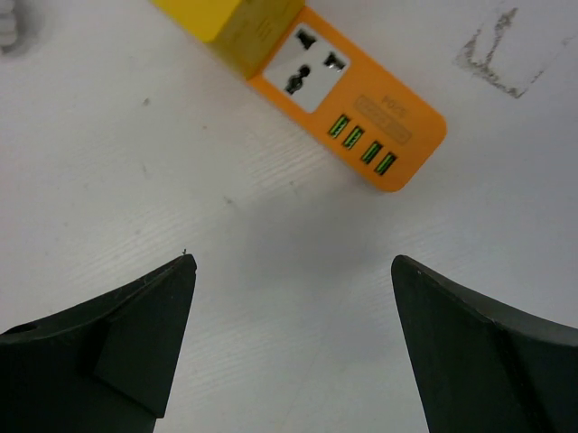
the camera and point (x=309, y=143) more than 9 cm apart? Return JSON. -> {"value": true}
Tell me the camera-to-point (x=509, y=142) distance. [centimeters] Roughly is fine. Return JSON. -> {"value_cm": 21}
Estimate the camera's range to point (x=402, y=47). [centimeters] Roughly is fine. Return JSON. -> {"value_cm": 21}
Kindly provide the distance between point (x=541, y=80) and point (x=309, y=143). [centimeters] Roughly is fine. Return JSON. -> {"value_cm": 14}
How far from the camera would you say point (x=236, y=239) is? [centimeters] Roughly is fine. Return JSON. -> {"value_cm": 23}
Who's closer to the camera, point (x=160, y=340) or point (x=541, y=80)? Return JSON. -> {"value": "point (x=160, y=340)"}
